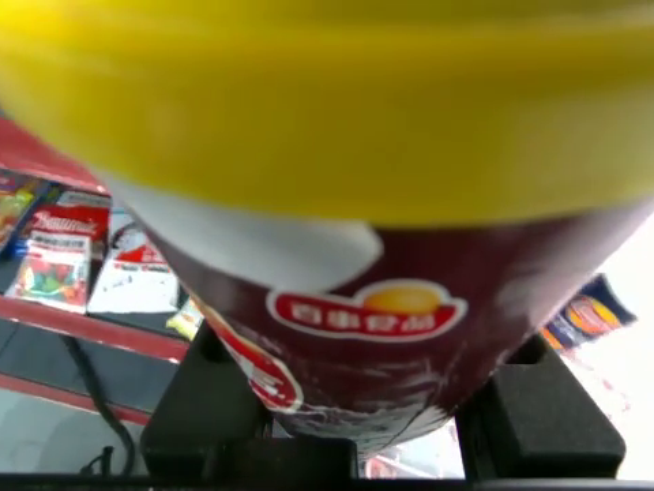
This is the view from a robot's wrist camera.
What distance is the point at [14, 435] from the camera at?
A) 204.4 centimetres B) 423.2 centimetres C) 98.7 centimetres
C
I need to know if the point at [111, 285] is closer than 40 centimetres to the camera.
A) No B) Yes
A
What's the range from the camera to the point at [51, 423]?
A) 289.9 centimetres B) 100.5 centimetres C) 492.3 centimetres D) 170.7 centimetres
B
If I'm looking through this camera, how far away is the point at [113, 463]?
A) 98.4 centimetres B) 57.3 centimetres
A
